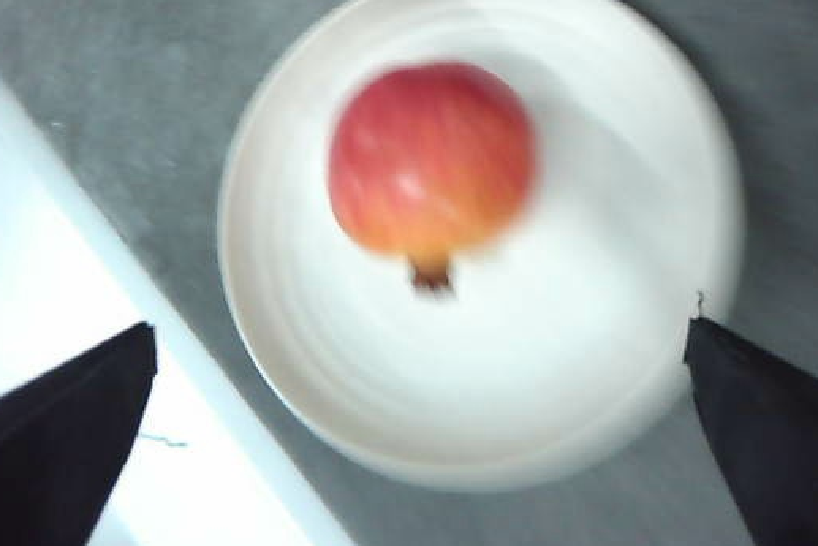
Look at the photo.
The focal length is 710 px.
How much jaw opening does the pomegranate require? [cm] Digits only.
7.7
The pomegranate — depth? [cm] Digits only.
22.9
